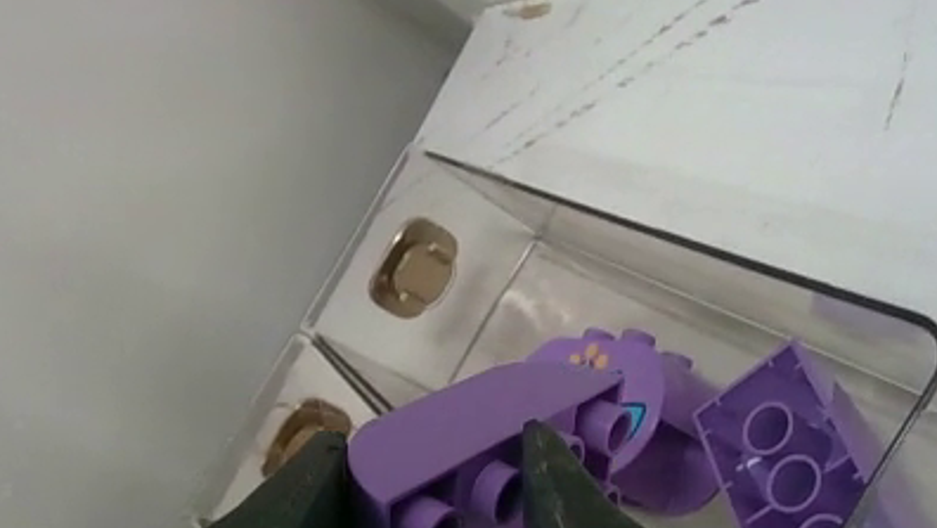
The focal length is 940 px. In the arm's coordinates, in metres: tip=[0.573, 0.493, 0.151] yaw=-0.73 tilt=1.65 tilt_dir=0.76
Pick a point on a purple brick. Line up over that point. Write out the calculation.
Purple brick: at (436, 505)
Spot straight below the gripper: (438, 445)
Error right in the picture ≈ 0.006 m
Error up in the picture ≈ -0.017 m
Picture right, in the arm's axes = (cos(yaw), sin(yaw)) = (cos(-0.73), sin(-0.73)) = (0.745, -0.667)
Picture up, in the arm's axes = (-sin(yaw), cos(yaw)) = (0.667, 0.745)
Move = error right × picture right + error up × picture up = 0.006 × (0.745, -0.667) + (-0.017) × (0.667, 0.745) = (-0.007, -0.017) m
Goal = tip + move = (0.573, 0.493) + (-0.007, -0.017) = (0.566, 0.476) m
Length of the move = √((-0.007)² + (-0.017)²) = 0.018 m
Lined up before the move (within 0.02 m)? 0.018 < 0.02, so yes
